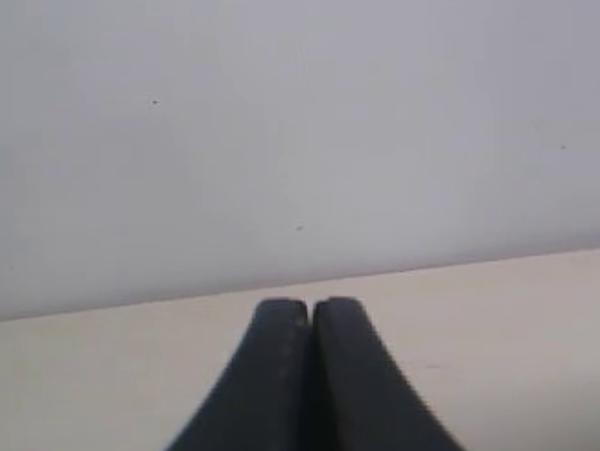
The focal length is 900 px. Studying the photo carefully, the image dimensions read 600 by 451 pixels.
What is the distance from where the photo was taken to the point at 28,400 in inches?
25.43

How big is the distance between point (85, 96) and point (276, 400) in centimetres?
63.8

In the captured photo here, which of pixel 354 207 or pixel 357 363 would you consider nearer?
pixel 357 363

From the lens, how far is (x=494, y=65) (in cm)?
65.7

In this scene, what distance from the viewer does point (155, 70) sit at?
0.683 meters

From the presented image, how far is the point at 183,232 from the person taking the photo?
738 millimetres

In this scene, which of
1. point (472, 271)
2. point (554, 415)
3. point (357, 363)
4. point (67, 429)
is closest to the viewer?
point (357, 363)

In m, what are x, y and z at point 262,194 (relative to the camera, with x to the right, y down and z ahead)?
(-0.030, -0.025, 0.717)

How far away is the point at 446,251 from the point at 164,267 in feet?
0.750

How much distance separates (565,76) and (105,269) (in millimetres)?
396

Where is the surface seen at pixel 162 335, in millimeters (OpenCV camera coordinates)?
(-103, 82, 698)

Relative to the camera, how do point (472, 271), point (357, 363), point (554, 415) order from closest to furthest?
point (357, 363) → point (554, 415) → point (472, 271)

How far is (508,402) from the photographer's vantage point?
54.3 cm

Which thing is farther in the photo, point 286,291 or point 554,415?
point 286,291

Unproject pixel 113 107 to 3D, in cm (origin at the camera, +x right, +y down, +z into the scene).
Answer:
(-14.5, -9.1, 69.9)

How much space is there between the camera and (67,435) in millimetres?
599

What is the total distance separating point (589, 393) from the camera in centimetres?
53.9

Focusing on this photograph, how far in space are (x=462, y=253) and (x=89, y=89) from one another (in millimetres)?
318

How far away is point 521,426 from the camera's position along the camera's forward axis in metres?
0.523

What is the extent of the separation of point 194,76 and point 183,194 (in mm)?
98

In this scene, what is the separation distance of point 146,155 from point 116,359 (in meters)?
0.156

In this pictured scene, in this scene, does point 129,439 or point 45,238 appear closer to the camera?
point 129,439

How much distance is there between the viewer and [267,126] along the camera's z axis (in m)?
0.693
